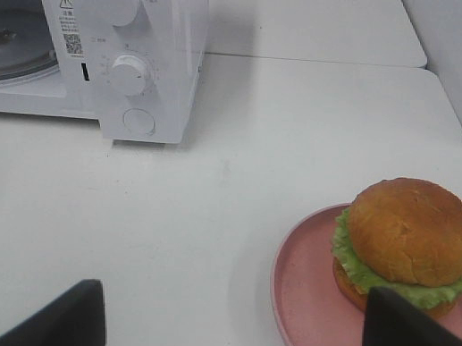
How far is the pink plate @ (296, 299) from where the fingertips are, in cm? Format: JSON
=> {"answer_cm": 27.8}
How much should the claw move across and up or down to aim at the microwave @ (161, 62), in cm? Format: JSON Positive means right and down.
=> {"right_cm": -6.9, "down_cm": -4.0}
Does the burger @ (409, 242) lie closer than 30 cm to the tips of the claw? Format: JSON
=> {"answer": true}
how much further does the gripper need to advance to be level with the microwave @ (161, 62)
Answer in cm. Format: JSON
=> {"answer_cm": 35.9}
